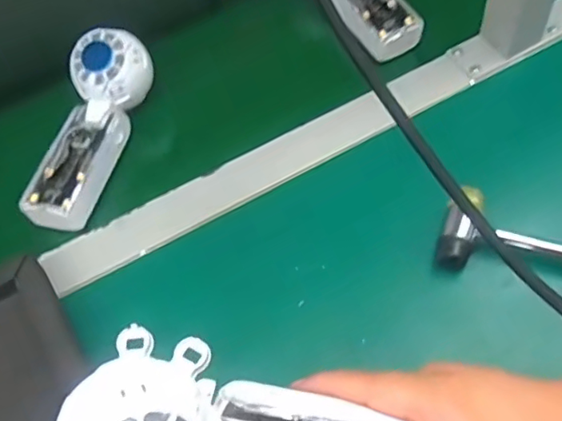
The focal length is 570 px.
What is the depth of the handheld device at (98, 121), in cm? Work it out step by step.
Endpoints: (125, 29), (55, 231)
Actual size ≈ 17.2 cm
Size in the image = √((125 − 55)² + (231 − 29)²) = 214 px
Depth = focal length × actual size / size in the image = 570 × 17.2 / 214 = 45.8 cm
